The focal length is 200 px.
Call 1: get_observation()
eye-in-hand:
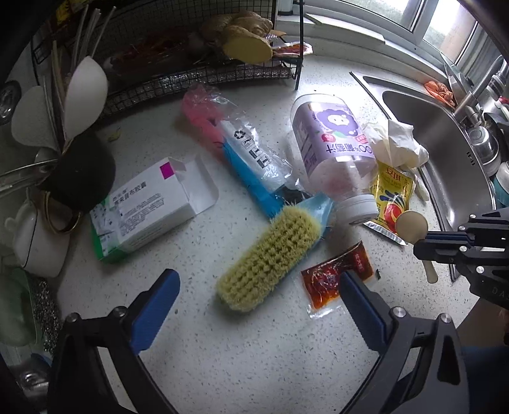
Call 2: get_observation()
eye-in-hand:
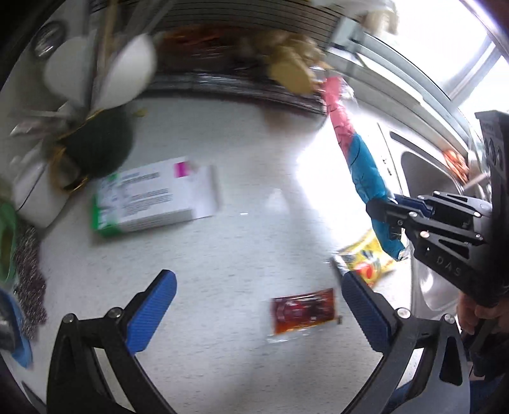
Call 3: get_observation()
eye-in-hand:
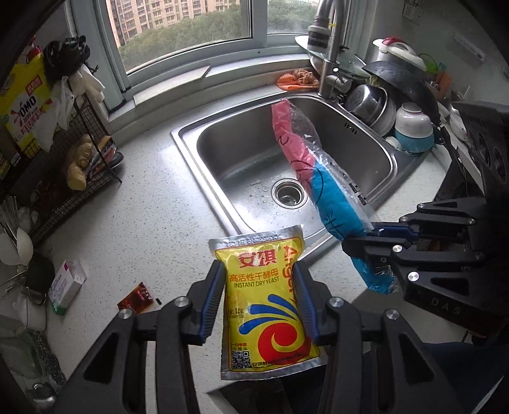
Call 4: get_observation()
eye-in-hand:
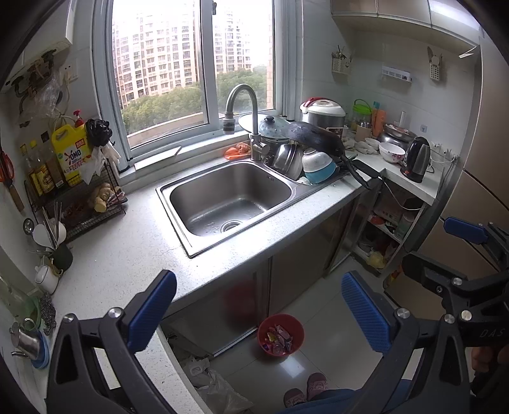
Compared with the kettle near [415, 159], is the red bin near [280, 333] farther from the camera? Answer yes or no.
yes
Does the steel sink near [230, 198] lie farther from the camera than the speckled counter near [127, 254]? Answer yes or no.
yes
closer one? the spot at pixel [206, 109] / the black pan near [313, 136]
the black pan near [313, 136]
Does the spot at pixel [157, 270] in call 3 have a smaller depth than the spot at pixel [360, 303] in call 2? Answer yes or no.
no
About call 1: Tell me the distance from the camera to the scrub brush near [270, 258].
around 128 millimetres
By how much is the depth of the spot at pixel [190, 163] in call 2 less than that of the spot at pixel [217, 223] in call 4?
617 millimetres
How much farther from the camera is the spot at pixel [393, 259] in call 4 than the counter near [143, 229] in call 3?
887 millimetres
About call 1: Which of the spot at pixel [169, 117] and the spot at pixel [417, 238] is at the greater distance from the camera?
the spot at pixel [169, 117]
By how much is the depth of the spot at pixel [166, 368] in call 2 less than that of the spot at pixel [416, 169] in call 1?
88 millimetres
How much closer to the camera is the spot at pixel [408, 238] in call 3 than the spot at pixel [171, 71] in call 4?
505 millimetres
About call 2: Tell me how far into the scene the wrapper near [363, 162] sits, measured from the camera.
around 140 millimetres
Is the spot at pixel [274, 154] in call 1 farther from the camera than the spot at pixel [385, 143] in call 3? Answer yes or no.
no
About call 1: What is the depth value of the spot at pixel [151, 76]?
around 174 millimetres
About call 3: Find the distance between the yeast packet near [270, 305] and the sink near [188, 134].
around 392 millimetres
